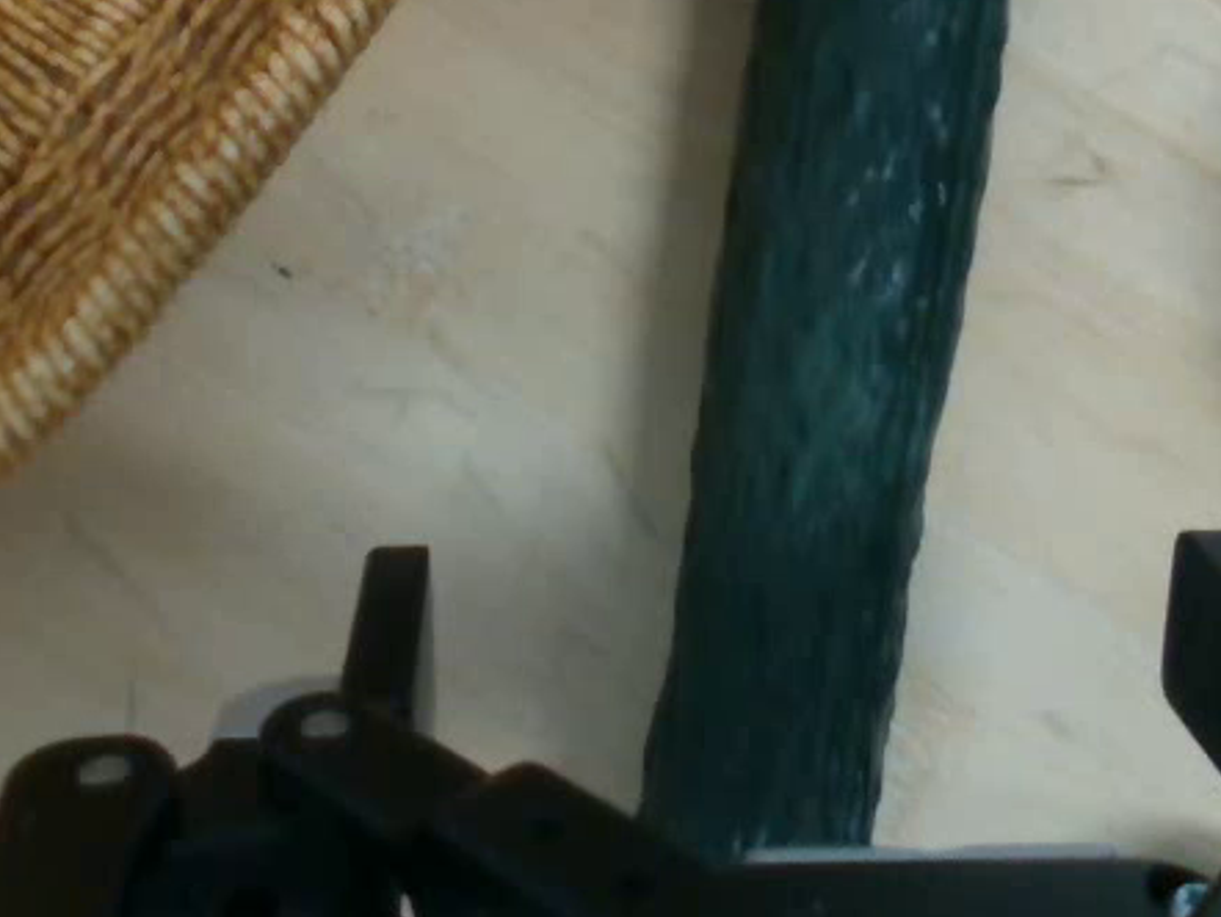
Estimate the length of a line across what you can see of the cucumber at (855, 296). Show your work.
Actual size ≈ 3.5 cm
Edges: (718, 278), (962, 310)
Size in the image = √((962 − 718)² + (310 − 278)²) = 246 px
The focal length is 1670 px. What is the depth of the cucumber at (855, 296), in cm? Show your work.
Distance = focal length × actual size ÷ size in the image = 1670 × 3.5 ÷ 246 = 23.8 cm
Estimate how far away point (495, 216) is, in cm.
27.6
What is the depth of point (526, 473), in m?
0.271
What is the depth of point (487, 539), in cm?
27.0
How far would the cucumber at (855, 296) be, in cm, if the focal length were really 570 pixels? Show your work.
Distance = focal length × actual size ÷ size in the image = 570 × 3.5 ÷ 246 = 8.1 cm
